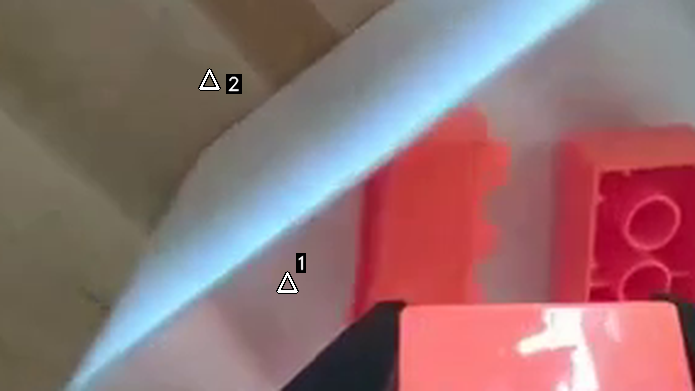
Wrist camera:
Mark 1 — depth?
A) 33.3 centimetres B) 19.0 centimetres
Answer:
B) 19.0 centimetres
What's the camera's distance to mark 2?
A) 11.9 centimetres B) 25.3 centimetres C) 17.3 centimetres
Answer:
C) 17.3 centimetres
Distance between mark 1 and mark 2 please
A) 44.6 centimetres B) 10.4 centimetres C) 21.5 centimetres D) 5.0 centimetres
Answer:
D) 5.0 centimetres
